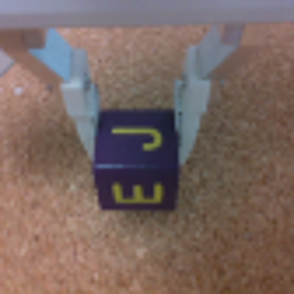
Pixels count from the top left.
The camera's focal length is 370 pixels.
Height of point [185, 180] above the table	0.000 meters
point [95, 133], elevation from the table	0.067 meters
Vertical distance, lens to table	0.204 meters
